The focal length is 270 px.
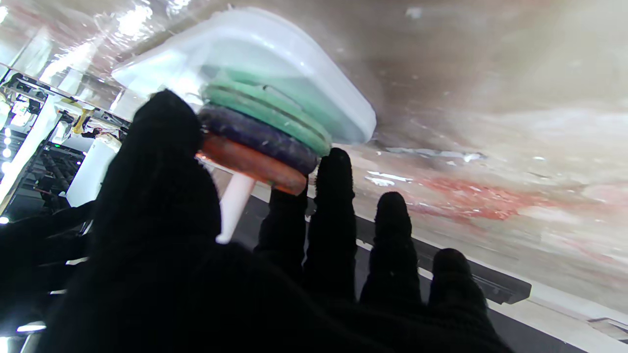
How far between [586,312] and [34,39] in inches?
27.86

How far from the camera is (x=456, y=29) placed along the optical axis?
63 mm

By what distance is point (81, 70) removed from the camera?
286mm

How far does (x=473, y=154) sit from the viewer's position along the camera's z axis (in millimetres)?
124

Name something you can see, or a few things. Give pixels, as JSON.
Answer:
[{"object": "purple ring", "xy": [259, 138]}, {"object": "rod", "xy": [234, 205]}, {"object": "green ring", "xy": [265, 111]}]

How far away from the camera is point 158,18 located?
0.115 meters

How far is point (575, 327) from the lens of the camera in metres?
0.369

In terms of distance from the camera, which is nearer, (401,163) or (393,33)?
(393,33)

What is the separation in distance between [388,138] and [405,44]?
72mm

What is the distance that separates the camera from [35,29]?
204 mm

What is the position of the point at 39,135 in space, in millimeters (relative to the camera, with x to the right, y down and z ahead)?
(-2497, -336, 2377)

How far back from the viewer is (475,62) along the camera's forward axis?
0.233 feet

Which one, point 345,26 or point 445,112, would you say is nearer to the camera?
point 345,26

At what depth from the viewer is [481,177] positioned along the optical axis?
14.8cm

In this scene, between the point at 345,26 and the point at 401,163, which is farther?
the point at 401,163

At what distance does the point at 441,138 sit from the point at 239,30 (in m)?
0.093

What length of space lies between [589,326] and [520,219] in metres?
0.327

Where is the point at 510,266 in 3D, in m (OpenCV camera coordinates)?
(0.293, 0.142, 0.400)
